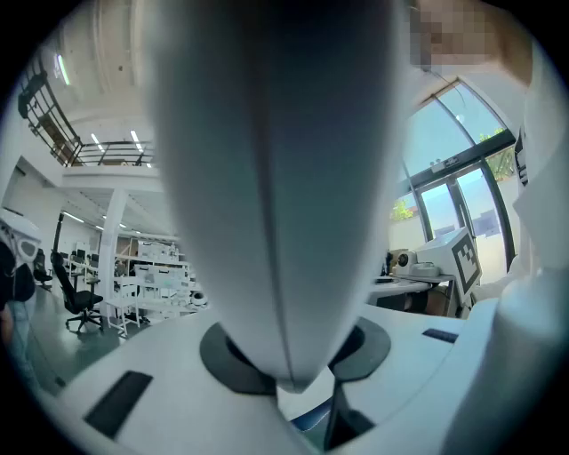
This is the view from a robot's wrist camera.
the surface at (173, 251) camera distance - 2.02 meters
